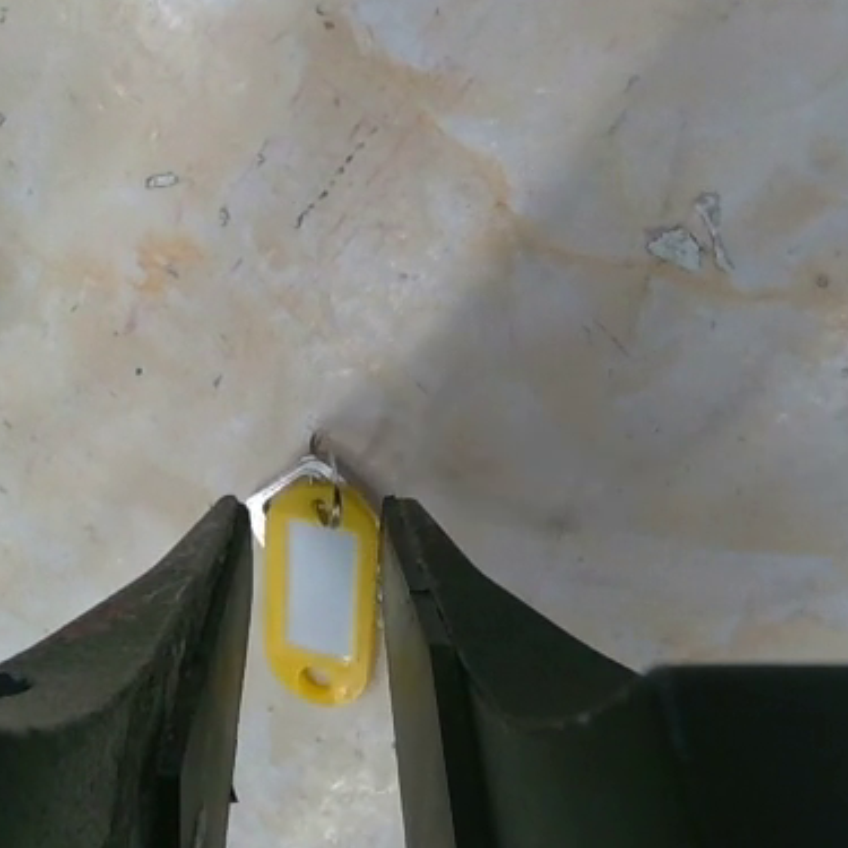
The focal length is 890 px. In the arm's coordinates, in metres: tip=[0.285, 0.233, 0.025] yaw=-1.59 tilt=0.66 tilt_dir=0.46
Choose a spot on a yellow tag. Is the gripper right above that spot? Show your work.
Yellow tag: pixel (322, 557)
Where the gripper would land: (342, 490)
Error right in the image ≈ -0.004 m
Error up in the image ≈ -0.014 m
Image right, in the arm's axes = (cos(yaw), sin(yaw)) = (cos(-1.59), sin(-1.59)) = (-0.019, -1.000)
Image up, in the arm's axes = (-sin(yaw), cos(yaw)) = (1.000, -0.019)
Move = error right · image right + error up · image up = -0.004 · (-0.019, -1.000) + (-0.014) · (1.000, -0.019) = (-0.014, 0.004) m
Goal = tip + move = (0.285, 0.233) + (-0.014, 0.004) = (0.271, 0.237) m
Distance to move = √((-0.014)² + 0.004²) = 0.015 m
Lined up (within 0.02 m)? 0.015 < 0.02, so yes
